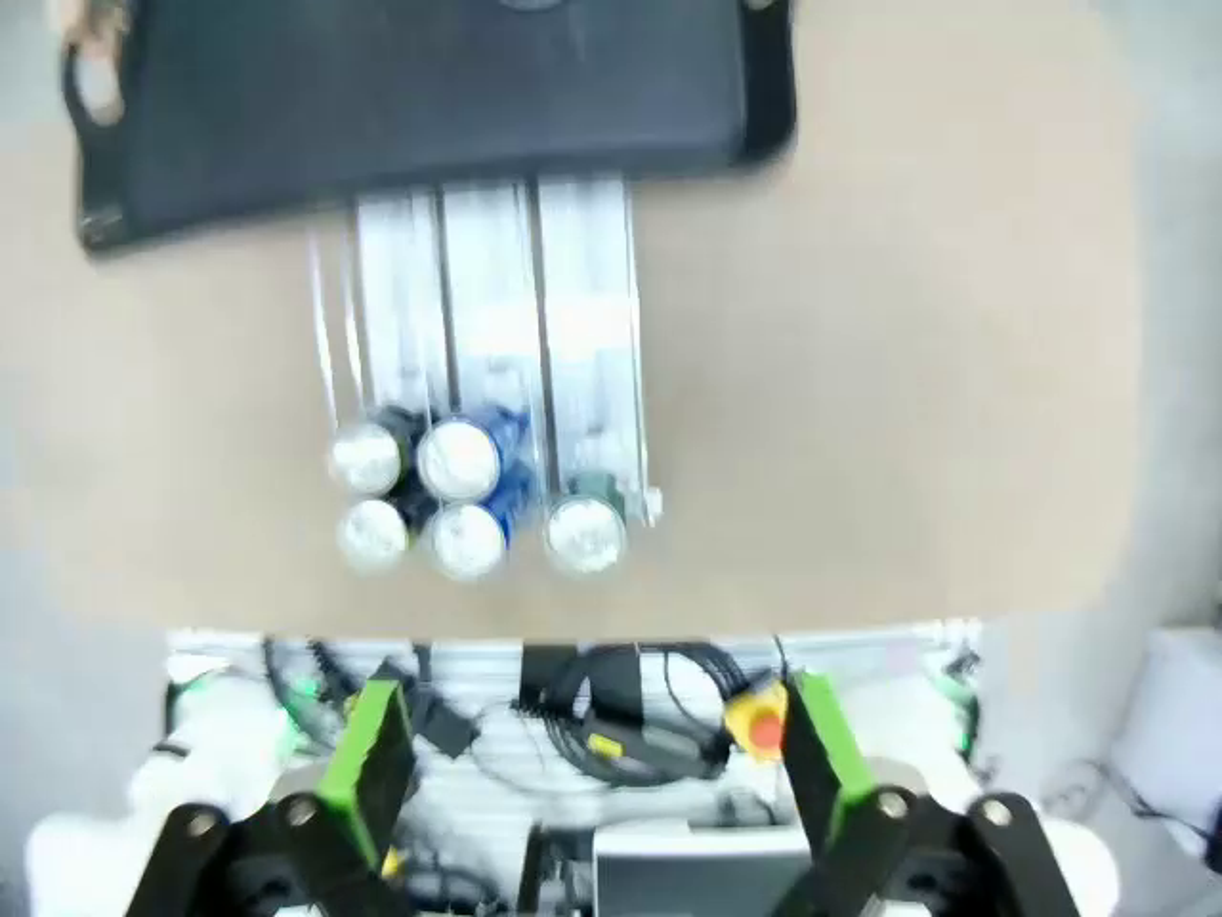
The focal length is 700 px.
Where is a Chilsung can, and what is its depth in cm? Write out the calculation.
Pixel: (464, 453)
Edge pixels: (451, 501), (482, 409)
Span in pixels = sqrt((482 - 451)^2 + (501 - 409)^2) = 97 px
Physical span: about 6.3 cm
Distance from the camera = focal length * physical span / span in pixels = 700 * 6.3 / 97 = 45.5 cm
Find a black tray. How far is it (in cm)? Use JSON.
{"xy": [264, 106], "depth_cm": 46.4}
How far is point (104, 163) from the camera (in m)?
0.480
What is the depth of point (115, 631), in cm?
170.3
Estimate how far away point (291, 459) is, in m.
0.577
